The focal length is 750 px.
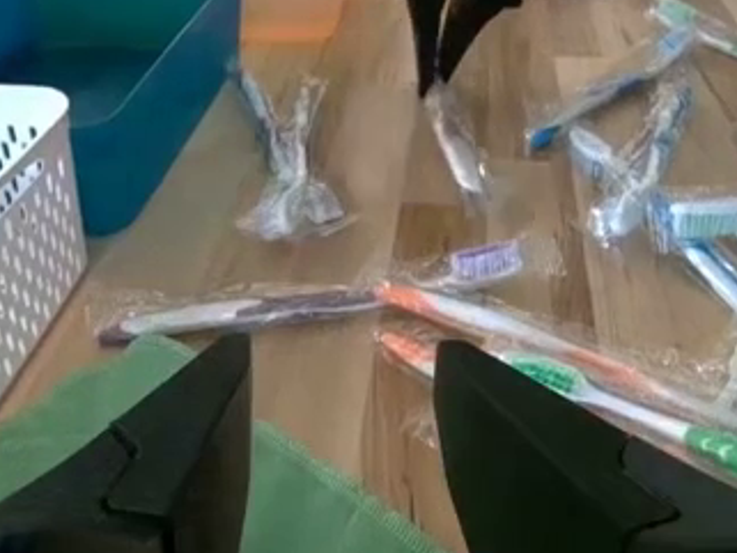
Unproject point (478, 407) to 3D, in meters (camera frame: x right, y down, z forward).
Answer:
(0.013, 0.015, 0.090)

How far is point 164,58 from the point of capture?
1.253 ft

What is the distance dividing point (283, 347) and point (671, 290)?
17.0 centimetres

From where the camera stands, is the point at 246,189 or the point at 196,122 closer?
the point at 246,189

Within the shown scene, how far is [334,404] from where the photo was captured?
28.8cm

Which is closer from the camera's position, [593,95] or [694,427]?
[694,427]

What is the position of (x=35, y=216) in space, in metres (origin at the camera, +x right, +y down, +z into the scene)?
(-0.135, -0.024, 0.286)

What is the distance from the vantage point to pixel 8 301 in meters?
0.274

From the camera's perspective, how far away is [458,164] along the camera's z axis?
0.420m

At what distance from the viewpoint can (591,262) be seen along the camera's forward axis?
0.354m

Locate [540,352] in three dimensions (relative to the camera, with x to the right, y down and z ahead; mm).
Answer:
(64, 29, 295)

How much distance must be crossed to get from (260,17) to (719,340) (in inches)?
15.75

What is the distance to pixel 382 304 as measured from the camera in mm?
331

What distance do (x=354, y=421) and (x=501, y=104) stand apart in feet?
0.892

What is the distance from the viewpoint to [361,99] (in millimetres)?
487

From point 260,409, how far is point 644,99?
0.330 m

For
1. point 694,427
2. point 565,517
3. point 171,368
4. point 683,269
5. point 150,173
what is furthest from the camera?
point 150,173

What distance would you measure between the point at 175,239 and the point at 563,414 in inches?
12.28

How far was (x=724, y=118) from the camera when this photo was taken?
46.1 centimetres

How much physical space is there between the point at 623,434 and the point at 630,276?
28.3cm

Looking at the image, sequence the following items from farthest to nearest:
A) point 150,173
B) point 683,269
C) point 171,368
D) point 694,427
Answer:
point 150,173 > point 683,269 > point 171,368 > point 694,427

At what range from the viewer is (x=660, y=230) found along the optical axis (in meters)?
0.353

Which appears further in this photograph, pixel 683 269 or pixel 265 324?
pixel 683 269
